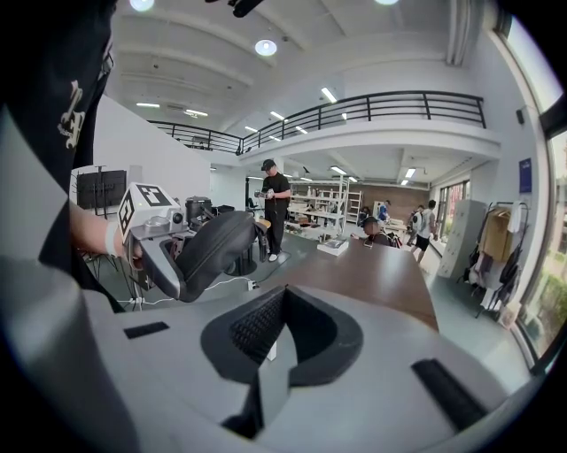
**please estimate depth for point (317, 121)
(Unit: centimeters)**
316.6 centimeters

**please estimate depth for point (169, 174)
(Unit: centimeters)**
243.2 centimeters

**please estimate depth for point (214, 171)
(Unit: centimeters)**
582.3 centimeters

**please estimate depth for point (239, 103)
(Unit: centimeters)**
476.8 centimeters

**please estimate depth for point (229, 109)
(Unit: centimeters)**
517.1 centimeters

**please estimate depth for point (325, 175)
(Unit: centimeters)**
609.3 centimeters

